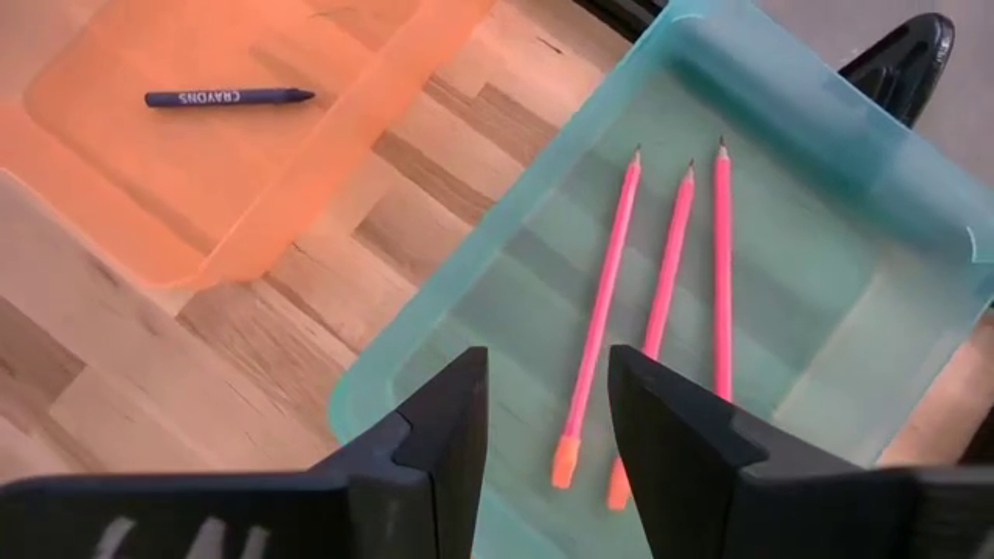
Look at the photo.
Suppose a hand presses on the camera-view left side of the dark crayon at (x=277, y=95) and shoves it sideways; will the dark crayon at (x=277, y=95) go away from the gripper or toward the gripper?
A) toward the gripper
B) away from the gripper
A
After mirroring the image left-to-right, on which side of the gripper, left or right, would the dark crayon at (x=277, y=95) sit?
A) left
B) right
B
